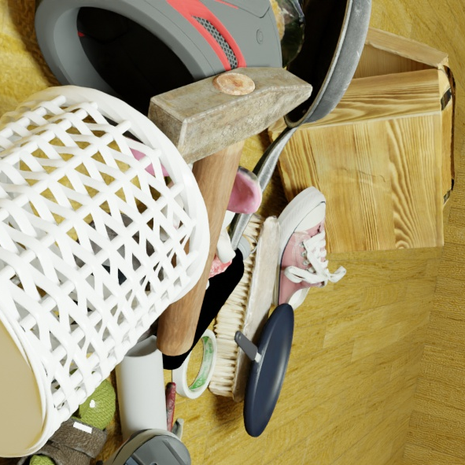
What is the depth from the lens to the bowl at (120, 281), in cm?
73.5
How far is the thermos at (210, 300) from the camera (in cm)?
88.9
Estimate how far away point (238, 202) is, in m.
0.721
